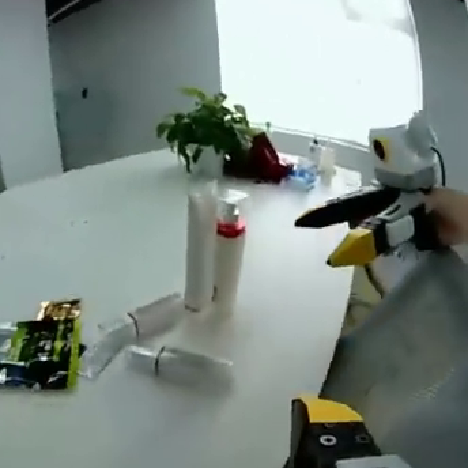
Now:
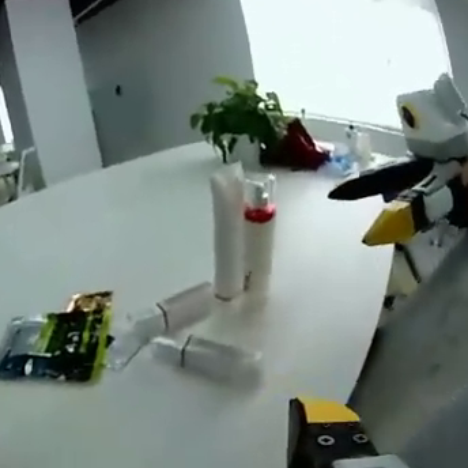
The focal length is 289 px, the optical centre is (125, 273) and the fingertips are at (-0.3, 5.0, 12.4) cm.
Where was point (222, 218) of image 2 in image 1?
[195, 233]
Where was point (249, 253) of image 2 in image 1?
[218, 267]
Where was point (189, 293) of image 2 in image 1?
[159, 303]
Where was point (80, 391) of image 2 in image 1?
[57, 399]
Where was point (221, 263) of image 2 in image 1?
[191, 275]
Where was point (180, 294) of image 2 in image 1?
[150, 305]
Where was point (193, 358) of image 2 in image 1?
[167, 367]
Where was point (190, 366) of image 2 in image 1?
[164, 375]
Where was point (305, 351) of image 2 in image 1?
[272, 361]
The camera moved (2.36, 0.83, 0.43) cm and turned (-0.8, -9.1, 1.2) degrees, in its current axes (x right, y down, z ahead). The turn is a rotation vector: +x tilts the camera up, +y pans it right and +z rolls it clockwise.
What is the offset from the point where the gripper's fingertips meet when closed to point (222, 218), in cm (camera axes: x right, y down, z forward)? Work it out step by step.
In image 1: (195, 233)
Lens distortion: too large to triangulate
Depth ~ 27.8 cm
Right of the camera ~ 9.8 cm
Down from the camera ~ -5.6 cm
Offset = (right, down, depth) - fingertips = (9.8, -5.6, 27.8) - (-0.3, 5.0, 12.4) = (10.1, -10.6, 15.4) cm
Would closing now pinch that exact spot? no
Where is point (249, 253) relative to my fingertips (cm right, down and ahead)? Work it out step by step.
In image 1: (218, 267)
Lens distortion: too large to triangulate
Depth ~ 32.8 cm
Right of the camera ~ 15.1 cm
Down from the camera ~ -2.4 cm
Offset = (right, down, depth) - fingertips = (15.1, -2.4, 32.8) - (-0.3, 5.0, 12.4) = (15.4, -7.4, 20.4) cm
Would closing now pinch that exact spot? no
